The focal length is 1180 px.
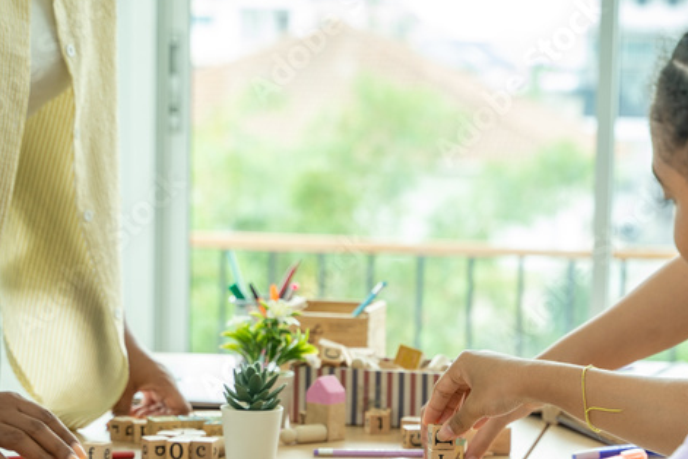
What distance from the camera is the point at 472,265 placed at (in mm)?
4934

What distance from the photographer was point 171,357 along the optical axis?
2.76 m

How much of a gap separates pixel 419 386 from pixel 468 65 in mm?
2029

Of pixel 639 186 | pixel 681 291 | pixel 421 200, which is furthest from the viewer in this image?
pixel 421 200

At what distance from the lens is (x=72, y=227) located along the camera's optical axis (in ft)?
6.68

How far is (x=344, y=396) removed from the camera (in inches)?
73.3

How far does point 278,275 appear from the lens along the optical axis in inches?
200

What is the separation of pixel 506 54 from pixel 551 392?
98.2 inches

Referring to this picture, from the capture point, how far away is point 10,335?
2.02 metres

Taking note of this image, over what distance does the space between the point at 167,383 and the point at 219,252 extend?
120 inches

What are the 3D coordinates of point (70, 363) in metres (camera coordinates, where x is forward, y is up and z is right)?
(1.99, -0.22, -0.45)

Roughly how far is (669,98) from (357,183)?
5.02 meters

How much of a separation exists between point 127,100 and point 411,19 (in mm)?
1045

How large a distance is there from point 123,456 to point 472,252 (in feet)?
10.9

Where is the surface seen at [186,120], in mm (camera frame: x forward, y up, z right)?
(3580, 321, -466)

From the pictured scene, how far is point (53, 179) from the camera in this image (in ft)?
6.67

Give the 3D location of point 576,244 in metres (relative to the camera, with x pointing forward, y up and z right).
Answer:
(4.60, -0.06, 0.91)

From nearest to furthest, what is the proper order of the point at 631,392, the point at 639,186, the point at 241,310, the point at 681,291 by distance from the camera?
the point at 631,392
the point at 681,291
the point at 241,310
the point at 639,186

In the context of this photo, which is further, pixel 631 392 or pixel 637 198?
pixel 637 198

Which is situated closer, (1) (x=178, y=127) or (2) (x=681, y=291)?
(2) (x=681, y=291)

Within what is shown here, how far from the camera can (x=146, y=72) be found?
3.55 metres

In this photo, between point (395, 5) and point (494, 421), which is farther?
point (395, 5)

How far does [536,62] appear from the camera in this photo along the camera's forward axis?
147 inches
